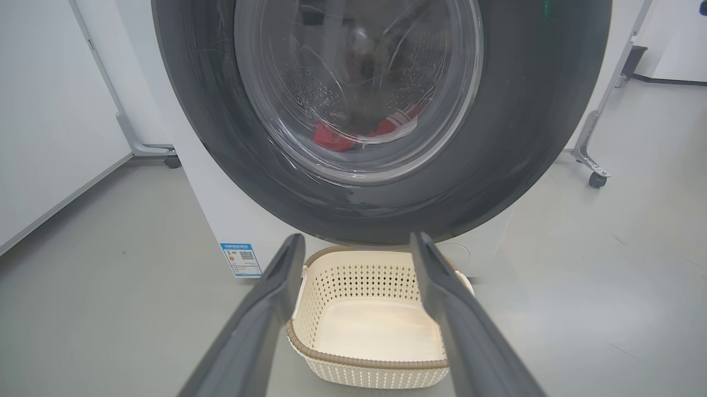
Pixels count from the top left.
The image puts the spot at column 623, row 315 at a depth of 556 mm.
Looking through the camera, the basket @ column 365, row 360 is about 348 mm away.
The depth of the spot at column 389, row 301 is 579 mm.
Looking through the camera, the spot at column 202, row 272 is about 661 mm away.
